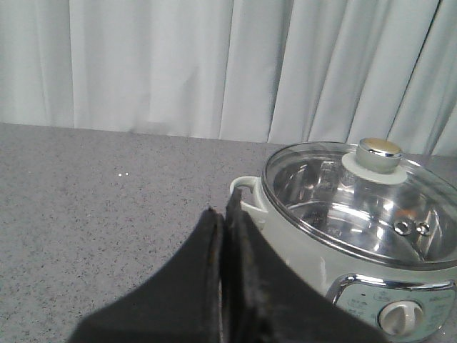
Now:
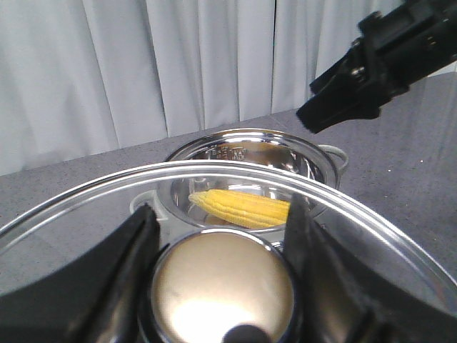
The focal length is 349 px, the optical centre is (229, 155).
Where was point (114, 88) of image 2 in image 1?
[234, 80]
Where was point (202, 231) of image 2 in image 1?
moved
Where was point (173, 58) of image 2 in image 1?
[299, 65]
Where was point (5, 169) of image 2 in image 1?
[116, 127]
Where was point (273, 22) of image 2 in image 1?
[417, 54]
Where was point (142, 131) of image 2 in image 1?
[245, 128]
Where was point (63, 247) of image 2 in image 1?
[148, 211]
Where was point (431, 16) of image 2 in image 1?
out of view
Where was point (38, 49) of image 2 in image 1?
[181, 25]
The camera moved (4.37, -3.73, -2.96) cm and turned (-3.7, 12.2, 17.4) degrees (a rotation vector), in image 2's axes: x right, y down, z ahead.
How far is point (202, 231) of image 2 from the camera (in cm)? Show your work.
Same point in image 1: it moved, so can't triangulate
Estimated depth: about 10.5 cm
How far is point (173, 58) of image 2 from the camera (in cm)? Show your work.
Same point in image 1: (299, 65)
Lens distortion: small
Corrected for the turn = (299, 65) rotated by (3.7, -12.2, -17.4) degrees = (192, 36)
Shift in y = 36 - 58 = -22 px
Pixels from centre = 36 - 155 = -119 px
Depth = (focal length * move down - pixels from centre * move ahead) / shift = (349 * (-3.73) - (-119) * (-2.96)) / (-22) = (-1301.77 - 352.24) / (-22) = -1654.01 / (-22) = 75.2 cm
